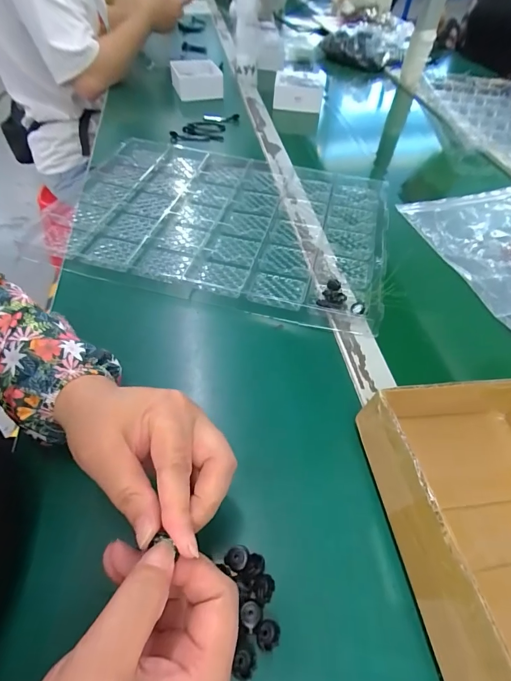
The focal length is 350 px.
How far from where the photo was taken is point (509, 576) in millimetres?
247

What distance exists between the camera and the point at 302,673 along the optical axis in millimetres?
224

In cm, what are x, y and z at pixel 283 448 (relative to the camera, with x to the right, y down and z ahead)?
(2.6, 9.9, 32.4)

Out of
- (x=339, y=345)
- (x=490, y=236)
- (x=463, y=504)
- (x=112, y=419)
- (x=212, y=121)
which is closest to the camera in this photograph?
(x=112, y=419)

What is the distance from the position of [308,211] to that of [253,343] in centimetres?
25.7

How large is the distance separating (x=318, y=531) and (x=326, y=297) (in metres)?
0.237

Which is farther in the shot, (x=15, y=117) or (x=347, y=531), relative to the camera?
(x=15, y=117)

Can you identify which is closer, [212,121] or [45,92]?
[212,121]

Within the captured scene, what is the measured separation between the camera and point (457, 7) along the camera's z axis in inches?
59.61

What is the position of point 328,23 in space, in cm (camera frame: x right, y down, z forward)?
(40.3, -174.5, 193.7)

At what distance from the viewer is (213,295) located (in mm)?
410

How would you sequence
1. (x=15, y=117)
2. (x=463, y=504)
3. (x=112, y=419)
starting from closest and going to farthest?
(x=112, y=419)
(x=463, y=504)
(x=15, y=117)

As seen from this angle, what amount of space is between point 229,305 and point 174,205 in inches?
9.12

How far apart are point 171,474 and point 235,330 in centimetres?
22.9

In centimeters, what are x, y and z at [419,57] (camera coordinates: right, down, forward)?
(47.9, -82.7, 103.0)

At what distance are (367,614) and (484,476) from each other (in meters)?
0.145

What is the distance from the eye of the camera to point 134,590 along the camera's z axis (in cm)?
14.2

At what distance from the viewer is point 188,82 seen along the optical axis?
0.810 meters

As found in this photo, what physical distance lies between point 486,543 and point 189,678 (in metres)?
0.231

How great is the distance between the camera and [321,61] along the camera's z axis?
1251mm

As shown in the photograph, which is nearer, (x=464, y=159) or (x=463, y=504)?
(x=463, y=504)

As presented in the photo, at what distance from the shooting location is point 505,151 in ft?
2.390

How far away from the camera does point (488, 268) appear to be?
0.481m
